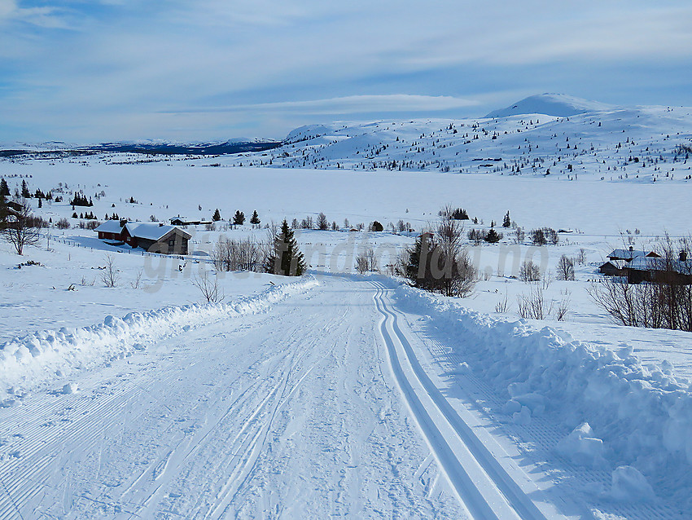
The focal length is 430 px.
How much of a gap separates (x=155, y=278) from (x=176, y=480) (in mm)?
23856

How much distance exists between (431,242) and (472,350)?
786 inches

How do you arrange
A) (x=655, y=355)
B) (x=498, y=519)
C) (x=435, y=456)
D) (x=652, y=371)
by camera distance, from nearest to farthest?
1. (x=498, y=519)
2. (x=435, y=456)
3. (x=652, y=371)
4. (x=655, y=355)

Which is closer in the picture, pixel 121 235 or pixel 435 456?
pixel 435 456

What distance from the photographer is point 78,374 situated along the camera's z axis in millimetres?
6770

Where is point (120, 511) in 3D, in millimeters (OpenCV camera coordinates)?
(-1721, 1914, 3287)

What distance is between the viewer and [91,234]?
69.2 metres

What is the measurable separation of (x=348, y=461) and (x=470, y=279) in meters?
23.5

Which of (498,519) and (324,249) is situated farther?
(324,249)

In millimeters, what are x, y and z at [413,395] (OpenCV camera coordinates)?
(917, 1829, 5820)

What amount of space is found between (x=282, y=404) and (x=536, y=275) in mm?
49421

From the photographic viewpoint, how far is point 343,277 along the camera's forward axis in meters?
45.0

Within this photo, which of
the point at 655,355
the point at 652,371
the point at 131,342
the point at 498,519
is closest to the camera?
the point at 498,519

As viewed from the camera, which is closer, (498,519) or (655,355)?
(498,519)

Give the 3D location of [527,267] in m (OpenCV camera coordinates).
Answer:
(21.07, 0.90, 50.19)

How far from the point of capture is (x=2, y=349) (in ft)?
21.0

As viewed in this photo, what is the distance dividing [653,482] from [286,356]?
5780 millimetres

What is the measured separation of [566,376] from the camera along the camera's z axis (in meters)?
5.48

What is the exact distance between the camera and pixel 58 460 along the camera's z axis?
4.09 m

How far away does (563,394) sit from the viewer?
206 inches

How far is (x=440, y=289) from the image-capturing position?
26.0m

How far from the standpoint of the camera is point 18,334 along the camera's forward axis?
8.69 meters

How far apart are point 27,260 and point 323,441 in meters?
28.6
